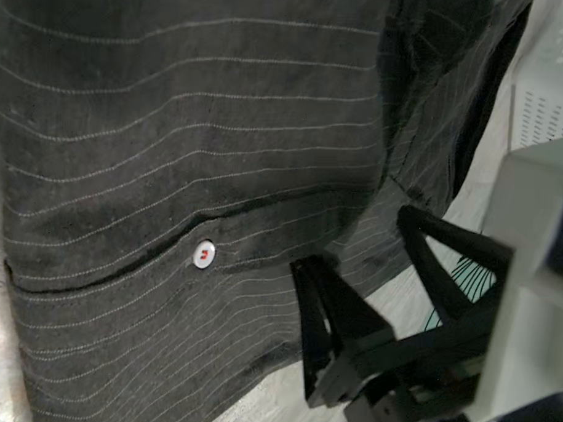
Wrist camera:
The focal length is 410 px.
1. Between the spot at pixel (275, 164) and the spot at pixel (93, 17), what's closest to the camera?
The spot at pixel (93, 17).
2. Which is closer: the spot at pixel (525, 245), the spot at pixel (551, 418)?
The spot at pixel (525, 245).
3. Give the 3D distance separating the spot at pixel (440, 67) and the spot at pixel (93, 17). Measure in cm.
Approximately 17.6 cm.
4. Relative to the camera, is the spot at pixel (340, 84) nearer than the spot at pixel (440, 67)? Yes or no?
Yes.
